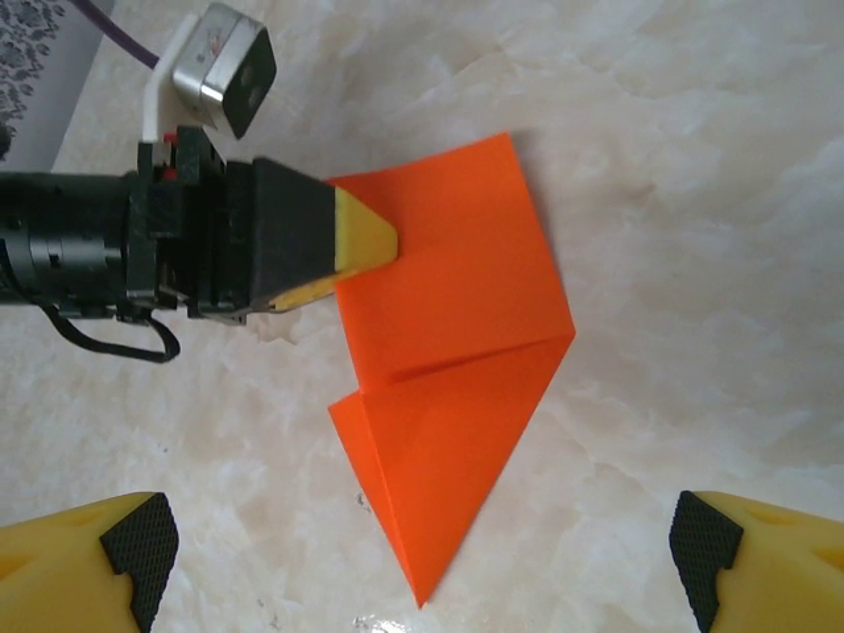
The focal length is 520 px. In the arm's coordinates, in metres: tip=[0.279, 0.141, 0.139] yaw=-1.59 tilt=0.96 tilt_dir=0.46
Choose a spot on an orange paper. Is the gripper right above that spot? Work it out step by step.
Orange paper: at (462, 330)
Going straight down, the gripper lands at: (614, 517)
Error right in the image ≈ -0.050 m
Error up in the image ≈ 0.079 m
Image right, in the arm's axes = (cos(yaw), sin(yaw)) = (cos(-1.59), sin(-1.59)) = (-0.019, -1.000)
Image up, in the arm's axes = (-sin(yaw), cos(yaw)) = (1.000, -0.019)
Move = error right × image right + error up × image up = -0.050 × (-0.019, -1.000) + 0.079 × (1.000, -0.019) = (0.080, 0.048) m
New position = tip + move = (0.279, 0.141) + (0.080, 0.048) = (0.359, 0.189) m
Length of the move = √(0.080² + 0.048²) = 0.093 m
Lined up (within 0.02 m)? 0.093 ≥ 0.02, so no
